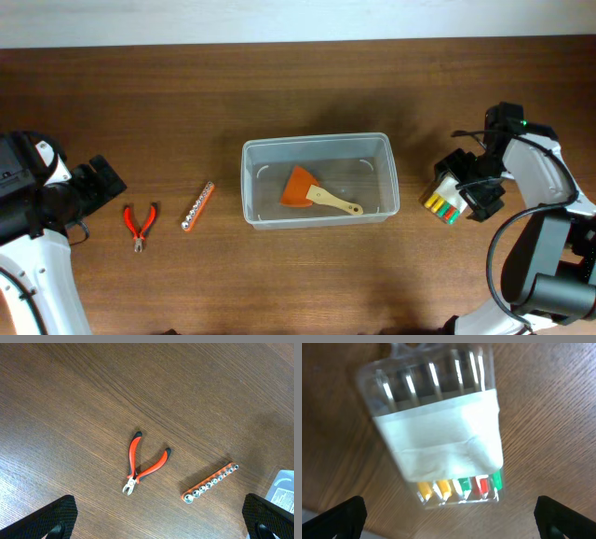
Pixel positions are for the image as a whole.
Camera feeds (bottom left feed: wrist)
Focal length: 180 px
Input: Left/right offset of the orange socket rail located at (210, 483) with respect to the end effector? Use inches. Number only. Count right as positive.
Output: +3.6
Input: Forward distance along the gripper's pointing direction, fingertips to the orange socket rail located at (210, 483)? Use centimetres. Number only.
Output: 18.8
